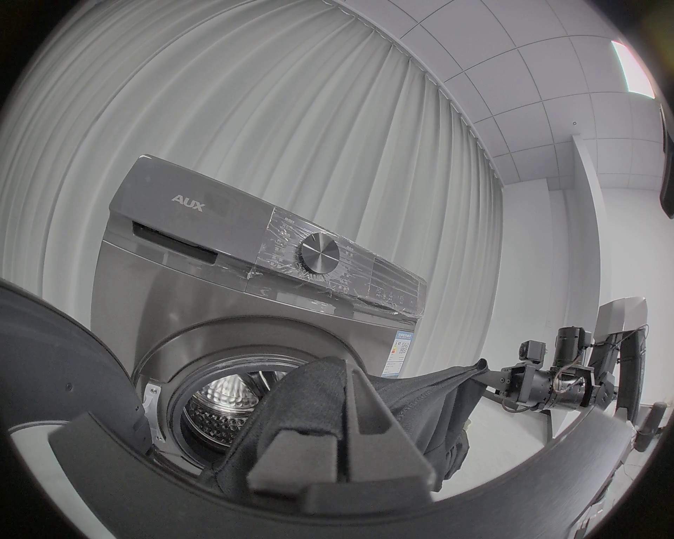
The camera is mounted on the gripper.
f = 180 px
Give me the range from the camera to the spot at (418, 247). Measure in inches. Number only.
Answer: 40.0
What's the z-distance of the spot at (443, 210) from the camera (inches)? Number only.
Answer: 44.7
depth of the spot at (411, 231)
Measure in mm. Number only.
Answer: 988
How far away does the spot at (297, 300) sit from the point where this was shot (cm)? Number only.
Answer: 26.3
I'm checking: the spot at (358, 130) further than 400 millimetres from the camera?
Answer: yes
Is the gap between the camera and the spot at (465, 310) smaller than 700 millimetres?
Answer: no
